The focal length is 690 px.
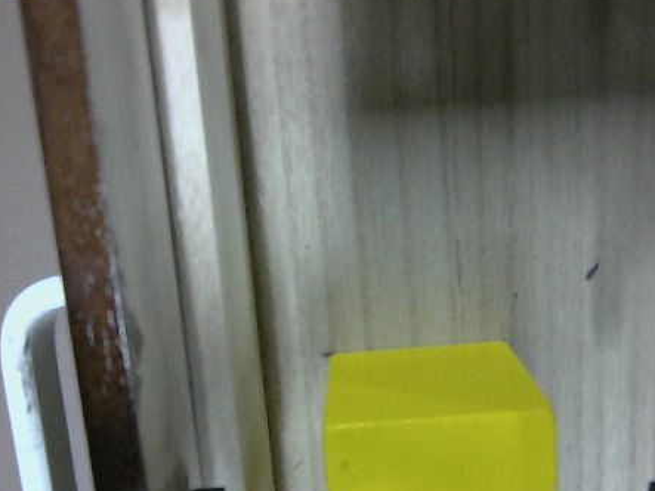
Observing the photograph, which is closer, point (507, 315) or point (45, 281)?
point (45, 281)

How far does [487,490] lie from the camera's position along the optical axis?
0.14m

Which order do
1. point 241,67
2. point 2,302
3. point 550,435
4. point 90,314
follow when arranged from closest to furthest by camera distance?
point 90,314, point 550,435, point 241,67, point 2,302

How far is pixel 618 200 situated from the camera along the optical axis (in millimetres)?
178

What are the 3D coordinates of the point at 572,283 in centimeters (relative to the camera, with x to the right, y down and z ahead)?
(6.7, 1.0, 18.2)

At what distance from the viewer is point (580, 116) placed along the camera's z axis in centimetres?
17.5

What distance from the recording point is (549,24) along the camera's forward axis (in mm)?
171

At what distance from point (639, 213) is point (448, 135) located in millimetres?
56

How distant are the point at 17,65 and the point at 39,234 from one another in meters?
0.07

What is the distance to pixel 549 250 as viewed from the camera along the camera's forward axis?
7.12 inches

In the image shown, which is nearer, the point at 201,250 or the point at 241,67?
the point at 201,250

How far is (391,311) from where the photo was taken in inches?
7.29

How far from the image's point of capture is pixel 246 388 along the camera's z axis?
16.6cm

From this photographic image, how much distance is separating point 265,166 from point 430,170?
0.141ft

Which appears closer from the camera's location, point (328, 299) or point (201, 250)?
point (201, 250)

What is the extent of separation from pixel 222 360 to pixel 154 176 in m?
0.04

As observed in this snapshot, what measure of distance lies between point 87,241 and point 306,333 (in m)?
0.08

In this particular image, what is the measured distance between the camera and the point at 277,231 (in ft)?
0.59

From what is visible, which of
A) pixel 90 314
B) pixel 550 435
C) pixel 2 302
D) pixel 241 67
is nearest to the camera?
pixel 90 314

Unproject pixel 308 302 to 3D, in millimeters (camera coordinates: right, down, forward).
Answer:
(-5, 15, 185)

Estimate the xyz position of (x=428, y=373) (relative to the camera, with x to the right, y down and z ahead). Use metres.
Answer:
(0.025, 0.032, 0.169)

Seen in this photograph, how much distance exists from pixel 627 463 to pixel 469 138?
0.341 feet

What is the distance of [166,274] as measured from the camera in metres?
0.14
